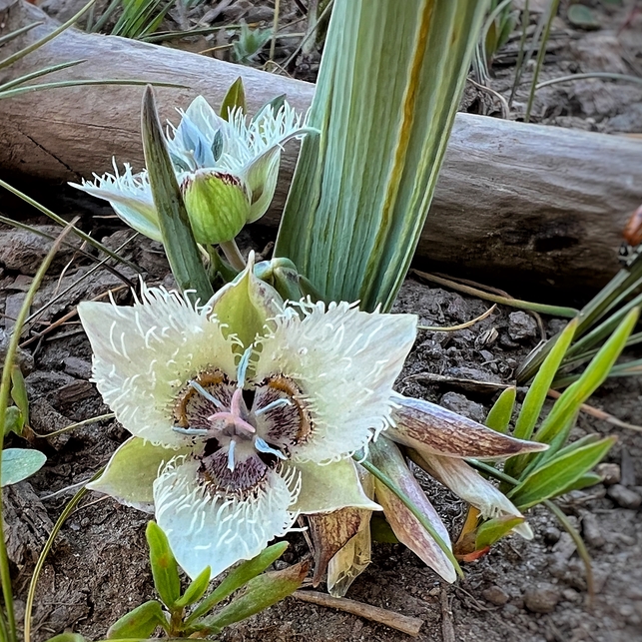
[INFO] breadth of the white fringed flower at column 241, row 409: 0.035 meters
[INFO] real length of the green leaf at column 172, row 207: 0.024 meters
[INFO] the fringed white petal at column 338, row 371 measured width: 0.016 meters
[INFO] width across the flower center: 0.014 meters
